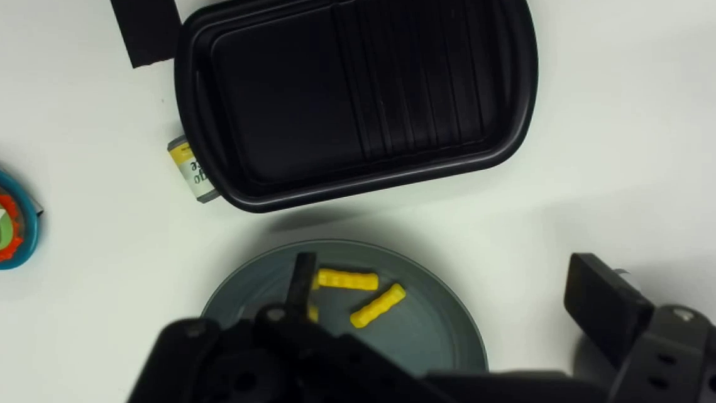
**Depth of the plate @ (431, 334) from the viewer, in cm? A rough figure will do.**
40cm

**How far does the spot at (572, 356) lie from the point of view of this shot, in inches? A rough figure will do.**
16in

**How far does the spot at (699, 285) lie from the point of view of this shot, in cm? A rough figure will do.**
38cm

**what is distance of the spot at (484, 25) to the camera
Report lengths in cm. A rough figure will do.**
33cm

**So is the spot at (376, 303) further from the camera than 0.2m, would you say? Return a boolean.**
True

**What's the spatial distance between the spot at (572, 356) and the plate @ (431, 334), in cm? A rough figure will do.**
13cm

